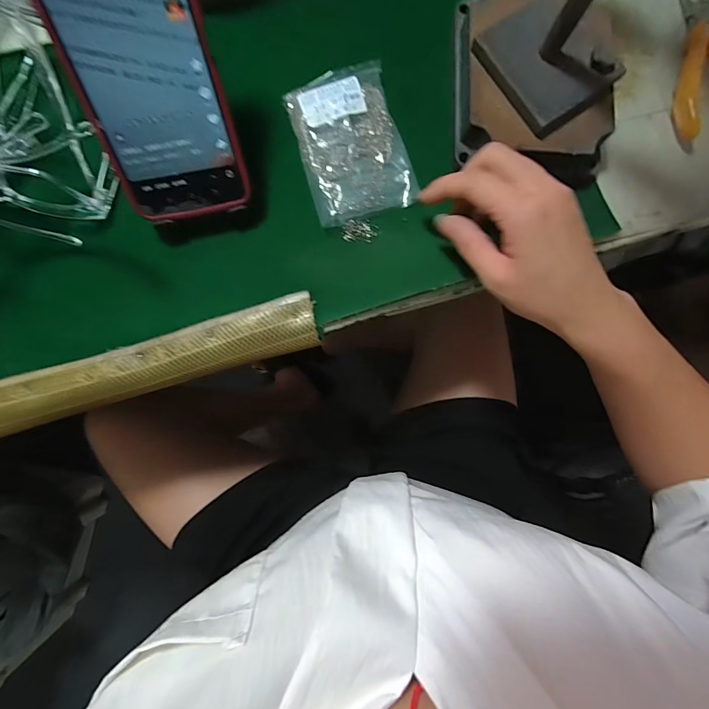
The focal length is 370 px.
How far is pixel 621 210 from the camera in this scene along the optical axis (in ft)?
0.947

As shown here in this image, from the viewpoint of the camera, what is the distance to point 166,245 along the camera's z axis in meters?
0.278

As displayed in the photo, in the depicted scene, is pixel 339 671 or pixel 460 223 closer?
pixel 339 671

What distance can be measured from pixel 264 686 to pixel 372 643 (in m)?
0.045

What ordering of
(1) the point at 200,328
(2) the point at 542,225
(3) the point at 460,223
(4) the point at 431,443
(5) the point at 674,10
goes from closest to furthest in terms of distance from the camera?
(2) the point at 542,225, (3) the point at 460,223, (1) the point at 200,328, (5) the point at 674,10, (4) the point at 431,443

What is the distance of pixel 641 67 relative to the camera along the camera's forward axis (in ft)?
0.988

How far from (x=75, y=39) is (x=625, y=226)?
1.265 ft

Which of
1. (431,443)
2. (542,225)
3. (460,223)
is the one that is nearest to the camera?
(542,225)

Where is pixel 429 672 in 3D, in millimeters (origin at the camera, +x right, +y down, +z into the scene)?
(32, 132, 156)

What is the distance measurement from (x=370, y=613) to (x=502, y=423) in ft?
1.163

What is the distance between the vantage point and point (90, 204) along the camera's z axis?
0.878ft

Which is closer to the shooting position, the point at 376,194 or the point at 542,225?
the point at 542,225

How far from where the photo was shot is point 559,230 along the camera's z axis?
212 millimetres

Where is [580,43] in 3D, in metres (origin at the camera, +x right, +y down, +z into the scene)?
(0.162, -0.222, 0.254)

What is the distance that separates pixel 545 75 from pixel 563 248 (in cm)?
13.9

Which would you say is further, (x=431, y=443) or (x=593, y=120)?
(x=431, y=443)

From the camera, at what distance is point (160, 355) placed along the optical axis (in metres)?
0.269

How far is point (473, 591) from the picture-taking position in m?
0.178

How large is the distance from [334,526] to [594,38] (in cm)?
37.2

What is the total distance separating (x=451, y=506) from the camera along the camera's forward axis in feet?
0.763

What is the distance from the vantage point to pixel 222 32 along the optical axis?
0.290m

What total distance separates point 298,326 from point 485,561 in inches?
7.40

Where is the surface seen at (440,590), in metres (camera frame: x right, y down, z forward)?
(0.042, 0.115, 0.181)
